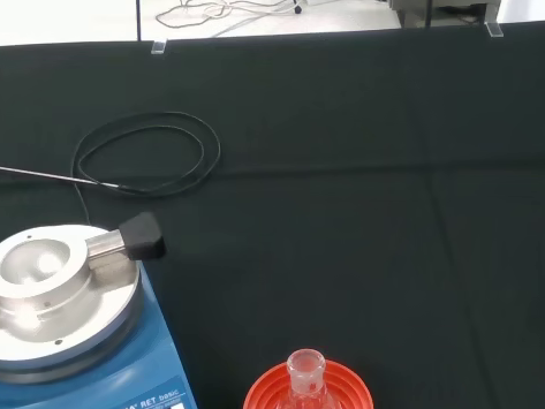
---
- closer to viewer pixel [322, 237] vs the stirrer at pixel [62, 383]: the stirrer at pixel [62, 383]
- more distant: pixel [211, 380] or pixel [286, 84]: pixel [286, 84]
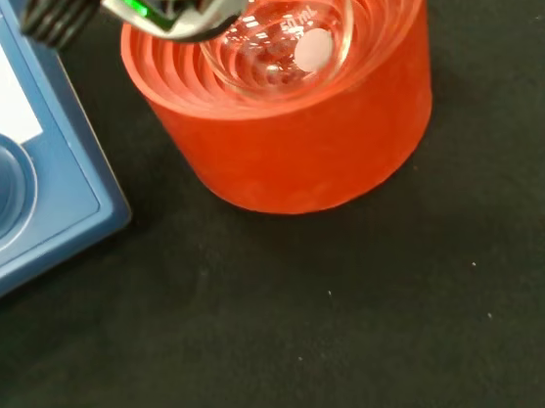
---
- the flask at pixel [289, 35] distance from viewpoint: 17.3 cm
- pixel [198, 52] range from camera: 19.7 cm
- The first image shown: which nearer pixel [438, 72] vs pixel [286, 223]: pixel [286, 223]
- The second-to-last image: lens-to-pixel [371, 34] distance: 103.0 cm
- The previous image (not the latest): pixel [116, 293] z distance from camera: 55.1 cm
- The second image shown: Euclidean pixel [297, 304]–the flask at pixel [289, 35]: 8.1 cm
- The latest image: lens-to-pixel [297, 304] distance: 18.5 cm
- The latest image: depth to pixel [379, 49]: 16.3 cm
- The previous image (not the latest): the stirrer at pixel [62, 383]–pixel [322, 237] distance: 29.4 cm
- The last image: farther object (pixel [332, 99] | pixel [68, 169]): pixel [68, 169]
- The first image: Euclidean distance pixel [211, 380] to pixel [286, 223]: 20.0 cm
